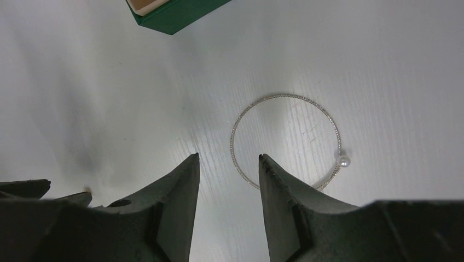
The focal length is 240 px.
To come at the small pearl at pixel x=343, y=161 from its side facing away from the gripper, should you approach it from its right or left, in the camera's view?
right
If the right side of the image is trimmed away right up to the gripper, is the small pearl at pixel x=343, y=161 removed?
yes
